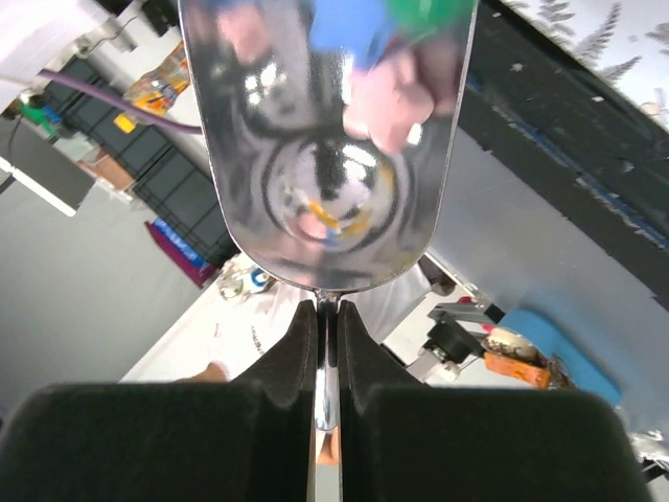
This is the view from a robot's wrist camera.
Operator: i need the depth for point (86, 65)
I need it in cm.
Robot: Approx. 233.8 cm.
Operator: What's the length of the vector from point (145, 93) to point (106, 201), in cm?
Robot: Approx. 206.0 cm.
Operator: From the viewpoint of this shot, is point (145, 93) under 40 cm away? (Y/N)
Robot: N.
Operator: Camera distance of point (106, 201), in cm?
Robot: Approx. 245.5 cm.
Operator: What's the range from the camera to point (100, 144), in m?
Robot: Approx. 2.336 m.
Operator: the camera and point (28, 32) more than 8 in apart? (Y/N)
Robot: Y.
